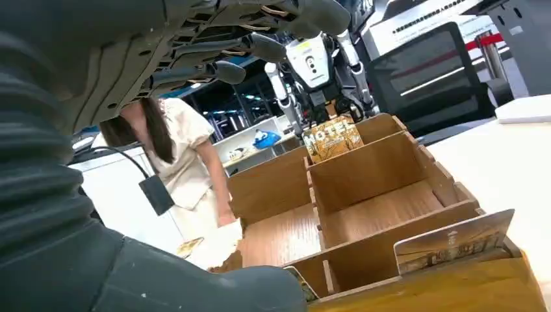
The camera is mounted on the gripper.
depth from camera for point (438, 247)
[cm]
approximately 13.5 cm
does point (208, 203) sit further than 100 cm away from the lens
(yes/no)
no
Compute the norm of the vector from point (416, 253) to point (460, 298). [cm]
approximately 3.8 cm
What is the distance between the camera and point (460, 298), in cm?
approximately 14.6 cm
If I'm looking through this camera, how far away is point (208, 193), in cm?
approximately 78.1 cm
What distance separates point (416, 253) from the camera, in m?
approximately 0.138 m
